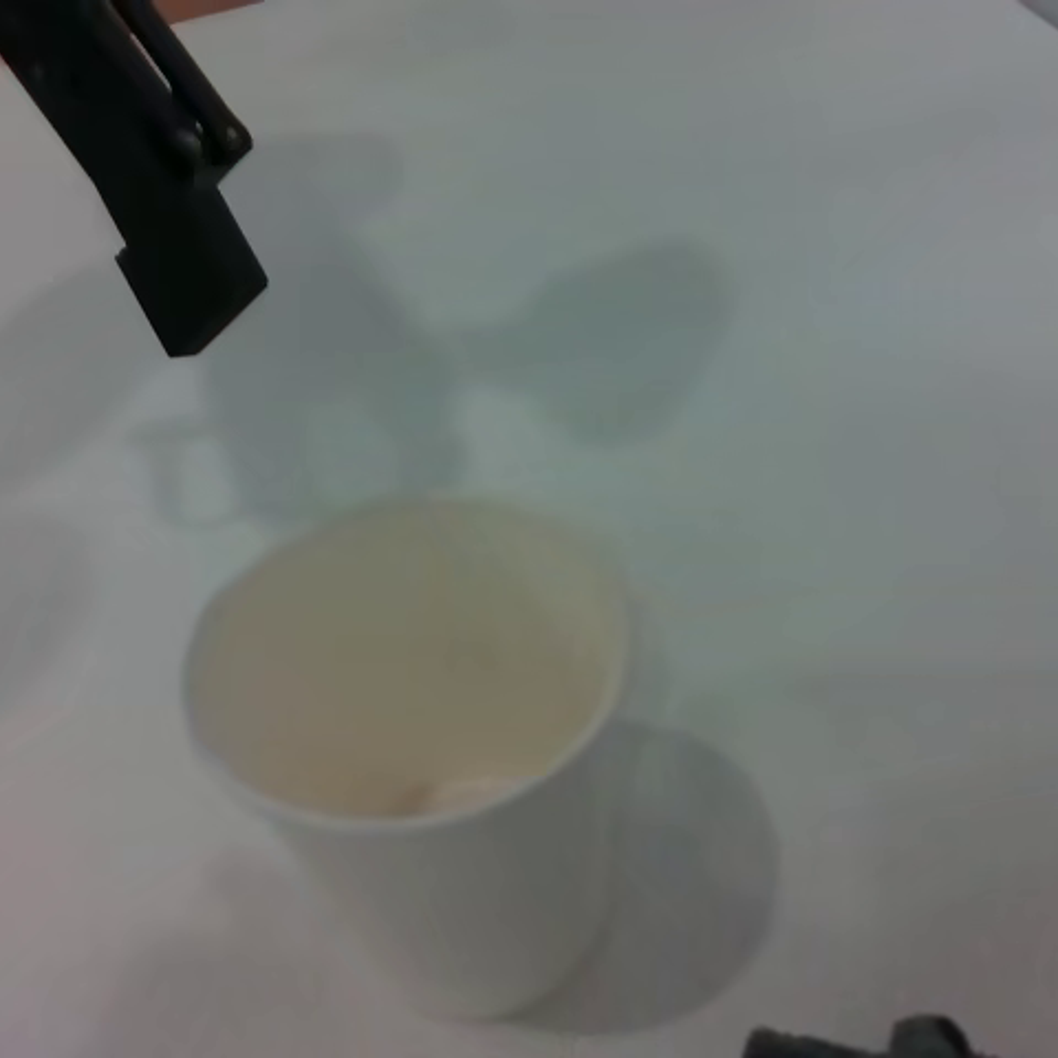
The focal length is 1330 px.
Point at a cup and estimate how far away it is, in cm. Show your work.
Location: (406, 682)
Endpoints: (304, 537), (606, 902)
Span in the image = √((606 − 304)² + (902 − 537)²) = 474 px
Real span ≈ 9.2 cm
Depth = focal length × real span / span in the image = 1330 × 9.2 / 474 = 25.8 cm
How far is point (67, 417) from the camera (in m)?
0.414
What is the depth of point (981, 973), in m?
0.259
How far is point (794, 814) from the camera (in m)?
0.288
